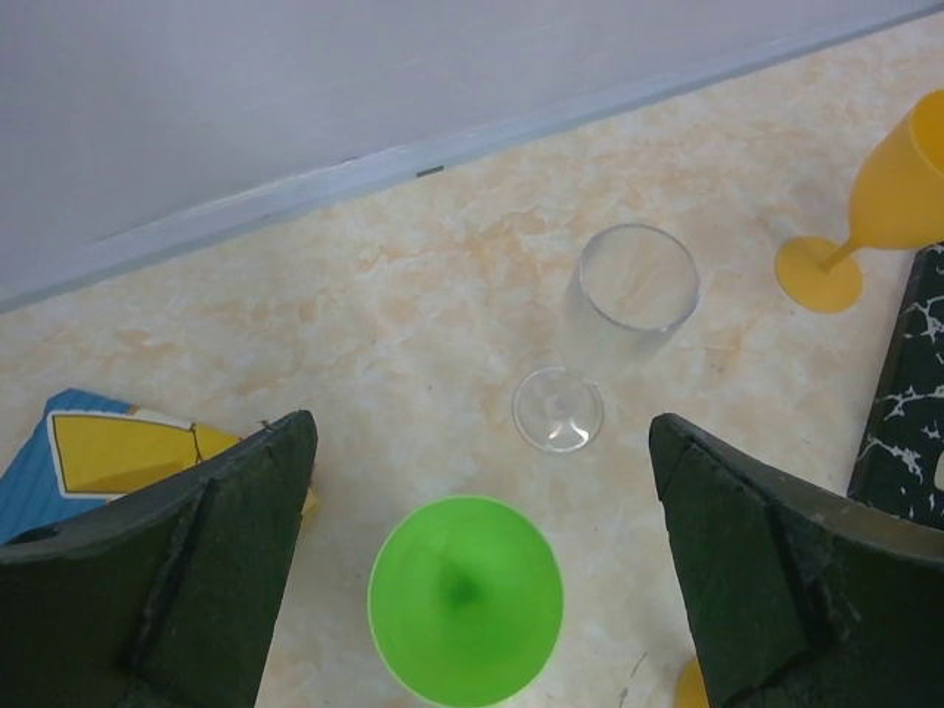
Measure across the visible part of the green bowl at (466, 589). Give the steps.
True span ≈ 8.0 cm
Edges: (369, 602), (562, 602)
Apparent span = 562 - 369 = 193 px
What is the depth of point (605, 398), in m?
0.447
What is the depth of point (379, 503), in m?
0.411
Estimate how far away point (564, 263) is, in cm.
48.9
